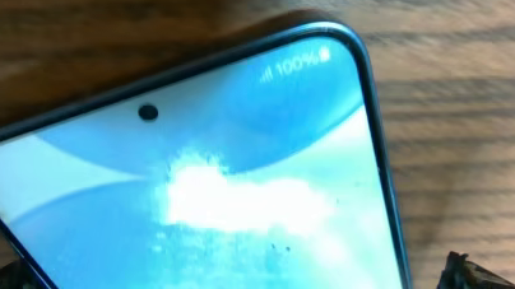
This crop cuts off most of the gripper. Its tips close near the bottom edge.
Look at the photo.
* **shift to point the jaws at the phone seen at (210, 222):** Left 7 mm, up 18 mm
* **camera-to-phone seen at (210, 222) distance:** 85 mm
